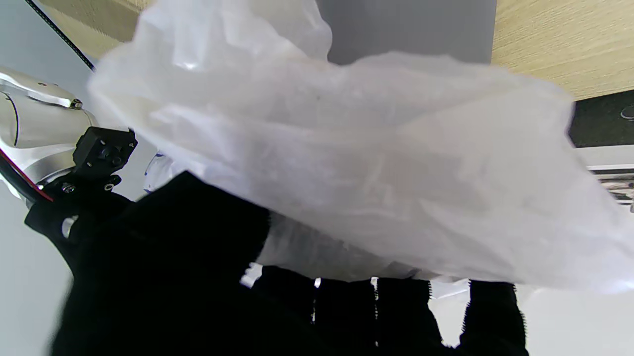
what is distance of point 544,61 to the camera
Use cm.
Answer:
32.0 cm
Find the distance between point 594,302 and the camera. Use cm.
Answer:
27.1 cm
What's the depth of point 561,74 in this frame? Use cm.
Answer:
33.3 cm
Which lies at a shorter distance from the camera: point 37,29 or point 590,337?
Answer:
Point 590,337
distance from camera to point 16,290? Use cm.
Answer:
77.1 cm
If you stretched a string from point 590,337 straight to point 544,61, how long would it be? Use cm.
Answer:
30.4 cm
Find the depth of point 570,330. Use cm.
Answer:
27.2 cm
